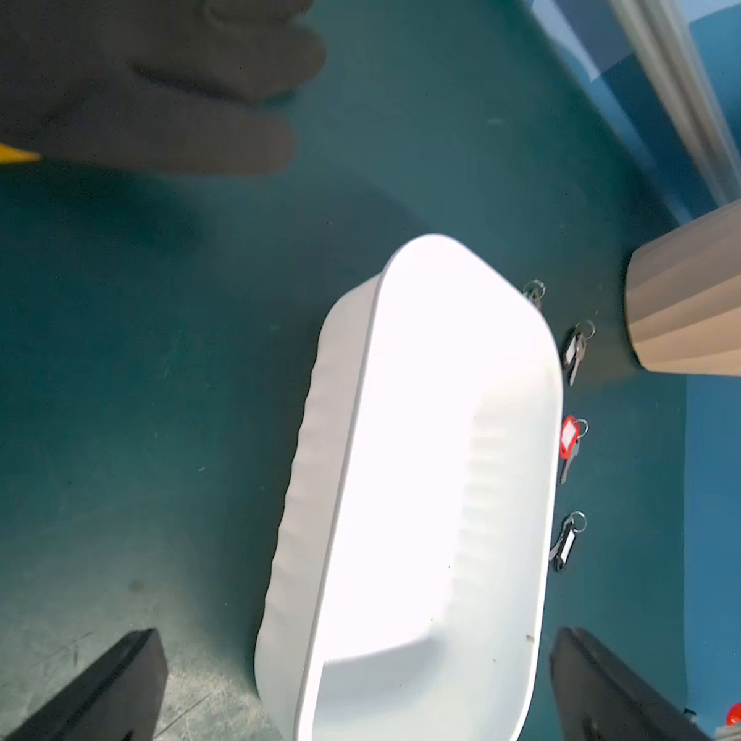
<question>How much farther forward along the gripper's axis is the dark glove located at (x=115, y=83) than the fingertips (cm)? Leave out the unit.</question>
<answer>11.1</answer>
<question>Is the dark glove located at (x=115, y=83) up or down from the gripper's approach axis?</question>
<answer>up</answer>
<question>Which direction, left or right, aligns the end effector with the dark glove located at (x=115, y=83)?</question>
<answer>left</answer>
